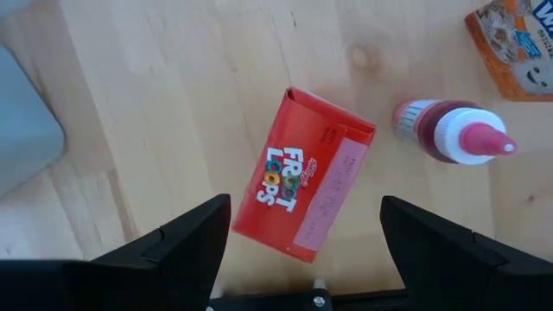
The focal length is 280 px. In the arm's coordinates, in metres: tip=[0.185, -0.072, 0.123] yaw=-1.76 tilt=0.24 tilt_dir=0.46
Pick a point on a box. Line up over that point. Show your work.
Box: pixel (510, 25)
Where the gripper would land: (307, 195)
Error right in the image ≈ 0.120 m
Error up in the image ≈ 0.088 m
Image right, in the arm's axes = (cos(yaw), sin(yaw)) = (cos(-1.76), sin(-1.76)) = (-0.188, -0.982)
Image up, in the arm's axes = (-sin(yaw), cos(yaw)) = (0.982, -0.188)
Move = error right * image right + error up * image up = 0.120 * (-0.188, -0.982) + 0.088 * (0.982, -0.188) = (0.064, -0.134) m
Target = tip + move = (0.185, -0.072) + (0.064, -0.134) = (0.249, -0.206) m
Distance to move = sqrt(0.064^2 + (-0.134)^2) = 0.148 m
Already lined up (within 0.02 m)? 0.148 >= 0.02, so no
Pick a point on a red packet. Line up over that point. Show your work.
Red packet: pixel (320, 139)
Where the gripper would land: (307, 195)
Error right in the image ≈ 0.005 m
Error up in the image ≈ 0.024 m
Image right, in the arm's axes = (cos(yaw), sin(yaw)) = (cos(-1.76), sin(-1.76)) = (-0.188, -0.982)
Image up, in the arm's axes = (-sin(yaw), cos(yaw)) = (0.982, -0.188)
Move = error right * image right + error up * image up = 0.005 * (-0.188, -0.982) + 0.024 * (0.982, -0.188) = (0.023, -0.009) m
Target = tip + move = (0.185, -0.072) + (0.023, -0.009) = (0.208, -0.081) m
Distance to move = sqrt(0.023^2 + (-0.009)^2) = 0.025 m
Already lined up (within 0.02 m)? 0.025 >= 0.02, so no
